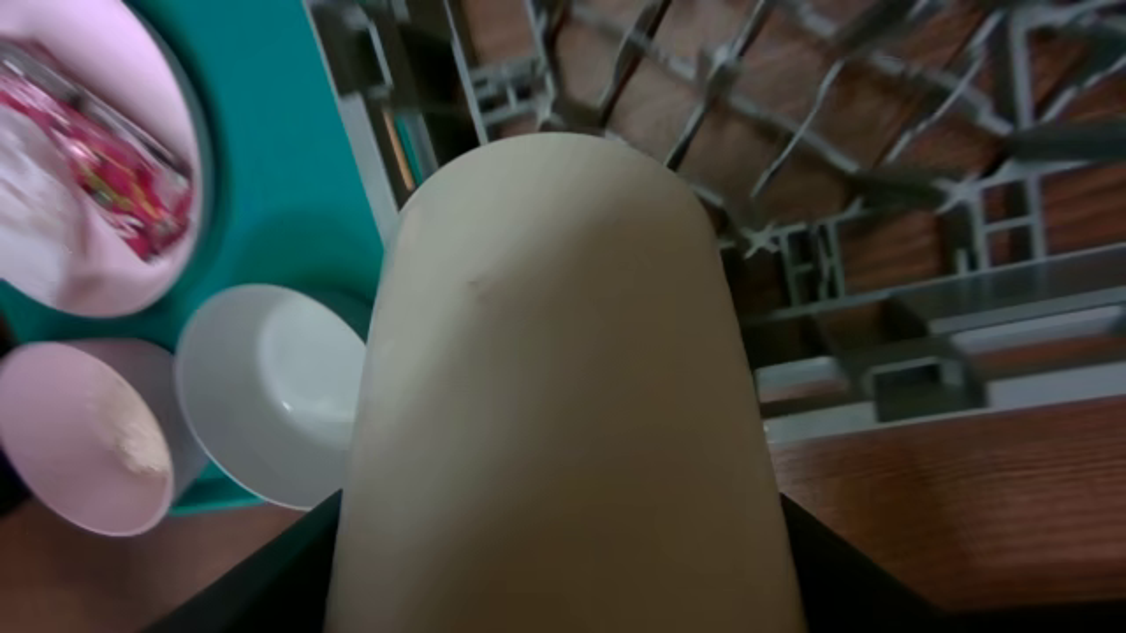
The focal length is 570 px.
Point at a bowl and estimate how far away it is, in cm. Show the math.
Pixel: (268, 352)
Edge pixels: (248, 487), (282, 288)
Size in the image = √((282 - 248)² + (487 - 288)²) = 202 px
Physical size ≈ 10.6 cm
Distance = focal length × physical size / size in the image = 570 × 10.6 / 202 = 29.9 cm
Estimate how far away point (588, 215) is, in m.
0.09
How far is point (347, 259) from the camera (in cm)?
30.1
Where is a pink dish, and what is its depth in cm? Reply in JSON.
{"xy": [102, 46], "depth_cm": 29.0}
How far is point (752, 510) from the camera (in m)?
0.07
